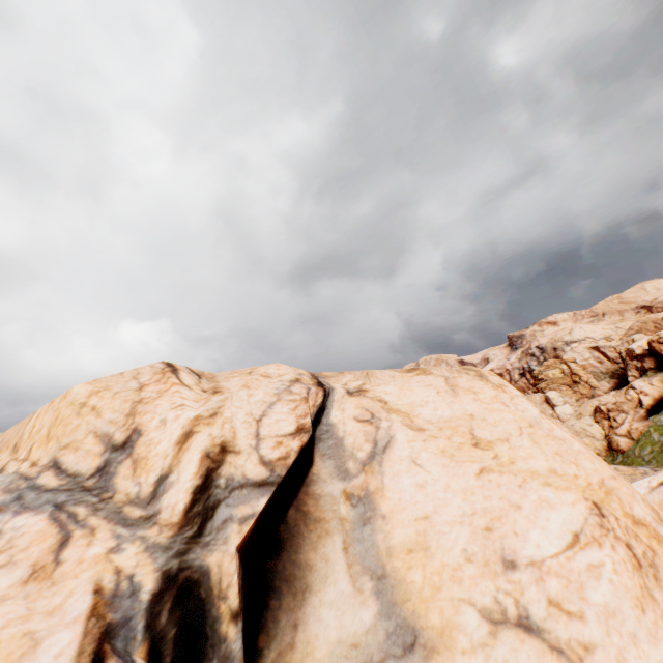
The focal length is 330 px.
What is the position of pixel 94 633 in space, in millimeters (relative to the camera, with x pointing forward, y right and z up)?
(3357, -2397, -3058)

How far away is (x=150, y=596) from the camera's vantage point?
3.78 m

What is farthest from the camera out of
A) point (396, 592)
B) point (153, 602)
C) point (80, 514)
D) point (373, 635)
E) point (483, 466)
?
point (483, 466)

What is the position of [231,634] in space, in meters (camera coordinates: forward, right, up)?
(4.28, -1.29, -3.91)

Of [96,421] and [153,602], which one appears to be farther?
[96,421]

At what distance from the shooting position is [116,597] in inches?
145

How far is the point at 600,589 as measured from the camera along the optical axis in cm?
562

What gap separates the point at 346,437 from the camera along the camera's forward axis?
7922mm

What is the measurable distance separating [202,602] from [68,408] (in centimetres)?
402

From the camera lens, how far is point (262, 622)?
16.0ft

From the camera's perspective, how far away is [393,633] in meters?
5.04

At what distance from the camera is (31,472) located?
16.4 ft

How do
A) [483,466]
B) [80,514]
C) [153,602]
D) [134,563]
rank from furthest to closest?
[483,466], [80,514], [134,563], [153,602]

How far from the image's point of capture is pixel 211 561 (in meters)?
4.32

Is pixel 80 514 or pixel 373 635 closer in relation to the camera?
pixel 80 514

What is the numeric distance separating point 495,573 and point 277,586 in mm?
3713

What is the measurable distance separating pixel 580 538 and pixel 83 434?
30.2ft

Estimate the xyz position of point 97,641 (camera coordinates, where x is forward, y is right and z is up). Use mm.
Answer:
(3316, -2337, -3104)

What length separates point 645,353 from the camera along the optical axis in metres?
38.1

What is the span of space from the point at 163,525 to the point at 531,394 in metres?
56.3

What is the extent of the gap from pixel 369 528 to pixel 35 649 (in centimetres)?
471

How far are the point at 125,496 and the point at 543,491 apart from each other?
7972mm
